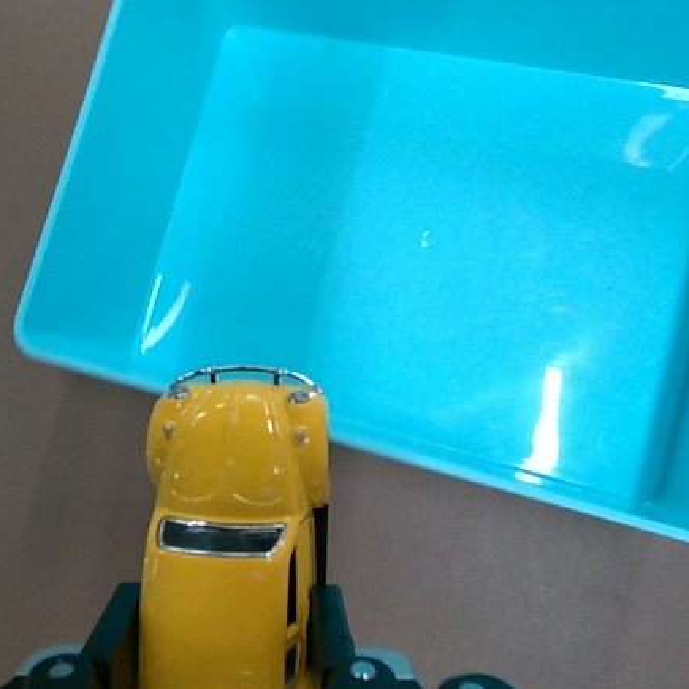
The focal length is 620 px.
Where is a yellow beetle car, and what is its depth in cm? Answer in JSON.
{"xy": [238, 442], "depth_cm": 14.9}
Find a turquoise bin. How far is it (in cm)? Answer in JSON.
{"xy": [477, 214], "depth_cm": 33.8}
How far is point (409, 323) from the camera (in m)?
0.341
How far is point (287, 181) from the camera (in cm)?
36.2
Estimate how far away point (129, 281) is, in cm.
34.2
